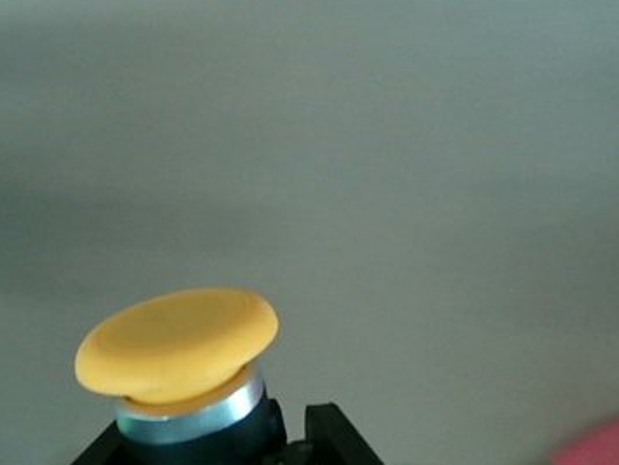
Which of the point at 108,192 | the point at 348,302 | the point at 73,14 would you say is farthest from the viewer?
the point at 348,302

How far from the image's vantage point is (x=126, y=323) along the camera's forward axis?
0.486ft

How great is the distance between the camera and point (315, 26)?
1.096 feet

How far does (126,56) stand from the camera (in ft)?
1.110

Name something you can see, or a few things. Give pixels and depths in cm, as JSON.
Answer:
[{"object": "round orange cap", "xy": [178, 345], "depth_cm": 13.4}]

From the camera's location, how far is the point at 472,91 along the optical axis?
1.138 ft

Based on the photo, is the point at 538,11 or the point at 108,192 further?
the point at 108,192

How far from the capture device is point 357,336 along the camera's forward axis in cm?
39.7

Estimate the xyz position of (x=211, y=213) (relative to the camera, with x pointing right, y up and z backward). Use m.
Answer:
(-0.054, 0.011, -0.369)

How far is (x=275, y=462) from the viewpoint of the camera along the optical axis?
0.139m

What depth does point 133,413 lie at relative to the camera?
0.131m

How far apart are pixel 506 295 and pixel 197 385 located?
0.290 metres

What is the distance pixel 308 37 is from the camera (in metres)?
0.336

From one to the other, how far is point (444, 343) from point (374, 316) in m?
0.044

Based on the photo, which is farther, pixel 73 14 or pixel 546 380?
pixel 546 380

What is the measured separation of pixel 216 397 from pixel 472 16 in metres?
0.265

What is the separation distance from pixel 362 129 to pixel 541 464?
23.8 centimetres

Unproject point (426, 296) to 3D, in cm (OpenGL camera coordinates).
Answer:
(6.6, -3.6, -38.8)
